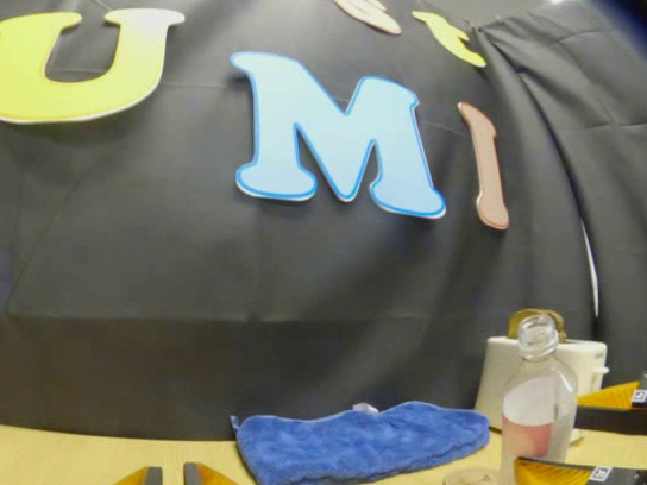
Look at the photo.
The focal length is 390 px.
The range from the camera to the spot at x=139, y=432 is 15.4 inches.
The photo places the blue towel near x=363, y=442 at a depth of 16.5 inches.
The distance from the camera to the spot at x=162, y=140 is 18.9 inches.
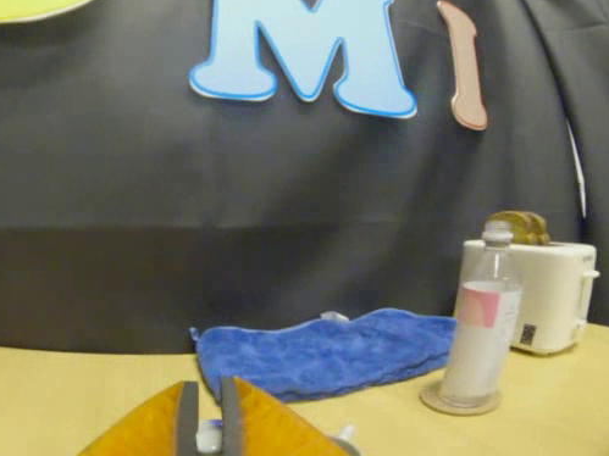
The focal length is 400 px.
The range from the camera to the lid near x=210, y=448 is 3.6 inches.
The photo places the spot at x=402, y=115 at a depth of 24.1 inches.
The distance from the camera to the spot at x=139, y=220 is 17.1 inches.
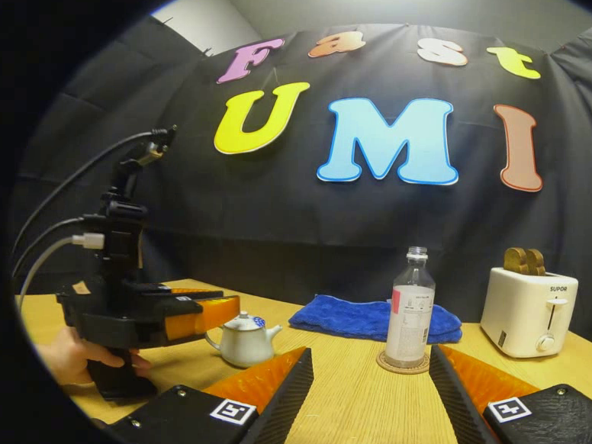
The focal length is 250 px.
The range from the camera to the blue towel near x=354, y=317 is 16.9 inches.
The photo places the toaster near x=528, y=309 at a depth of 7.9 inches.
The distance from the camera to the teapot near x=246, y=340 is 10.4 inches.
